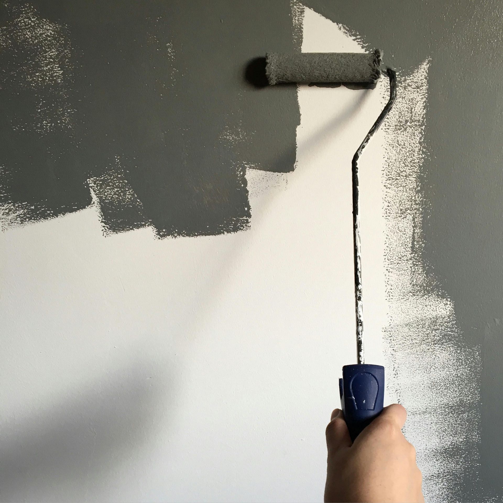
the roller nap length: 4.1 in
the roller handle grip width: 1.3 in
distance camera to the paint roller: 19.5 in
the roller nap depth value: 19.3 in
